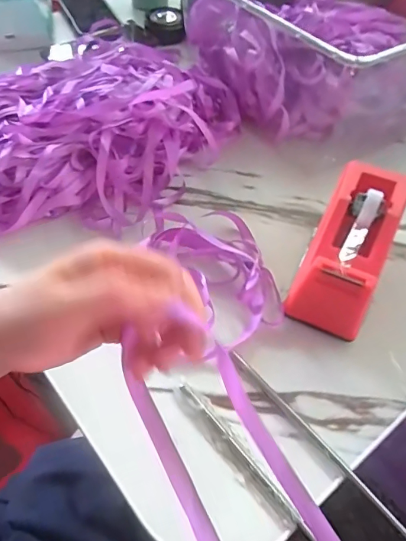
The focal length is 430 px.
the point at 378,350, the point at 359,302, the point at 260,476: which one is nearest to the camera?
the point at 260,476

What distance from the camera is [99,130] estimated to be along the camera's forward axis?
1.414 feet

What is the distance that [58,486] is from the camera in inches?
14.38

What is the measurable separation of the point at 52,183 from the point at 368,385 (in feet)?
1.091

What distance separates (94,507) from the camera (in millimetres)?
349

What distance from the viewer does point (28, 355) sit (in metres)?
0.215

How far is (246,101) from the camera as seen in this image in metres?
0.525

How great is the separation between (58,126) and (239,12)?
26.2 cm

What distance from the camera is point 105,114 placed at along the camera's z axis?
437 mm

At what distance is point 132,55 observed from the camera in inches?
21.11

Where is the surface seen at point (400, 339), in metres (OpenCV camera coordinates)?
(0.158, 0.056, 0.379)

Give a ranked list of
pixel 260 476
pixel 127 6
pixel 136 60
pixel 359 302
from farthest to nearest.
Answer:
1. pixel 127 6
2. pixel 136 60
3. pixel 359 302
4. pixel 260 476

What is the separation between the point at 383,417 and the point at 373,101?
1.170 feet

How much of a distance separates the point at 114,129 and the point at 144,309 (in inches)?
11.61

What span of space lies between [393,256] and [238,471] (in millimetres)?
256

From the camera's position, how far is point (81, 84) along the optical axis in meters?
0.472

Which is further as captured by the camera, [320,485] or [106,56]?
[106,56]

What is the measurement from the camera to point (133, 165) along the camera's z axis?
45.3 centimetres

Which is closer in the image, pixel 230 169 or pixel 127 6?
pixel 230 169

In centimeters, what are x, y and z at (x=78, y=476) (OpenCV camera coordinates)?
(-11.1, 18.2, 36.9)

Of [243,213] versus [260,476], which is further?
[243,213]

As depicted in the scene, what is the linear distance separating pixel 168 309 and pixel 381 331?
0.803 feet

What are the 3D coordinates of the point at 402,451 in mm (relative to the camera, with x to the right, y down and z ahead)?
(256, 238, 608)
